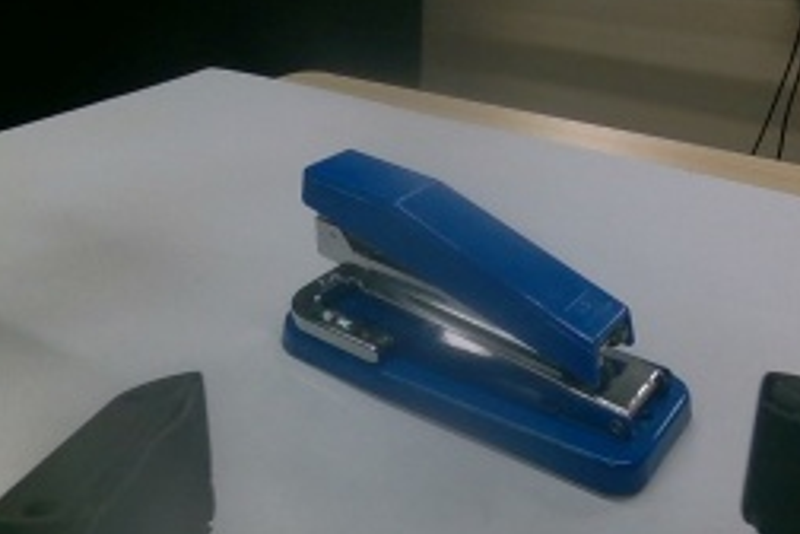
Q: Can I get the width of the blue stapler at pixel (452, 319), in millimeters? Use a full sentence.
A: The breadth of the blue stapler at pixel (452, 319) is about 59 mm.
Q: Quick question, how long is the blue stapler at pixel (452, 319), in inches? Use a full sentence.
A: The actual length of the blue stapler at pixel (452, 319) is close to 5.1 in.
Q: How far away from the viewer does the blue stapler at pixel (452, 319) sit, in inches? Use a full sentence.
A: In this image, the depth of the blue stapler at pixel (452, 319) is roughly 8.3 in.
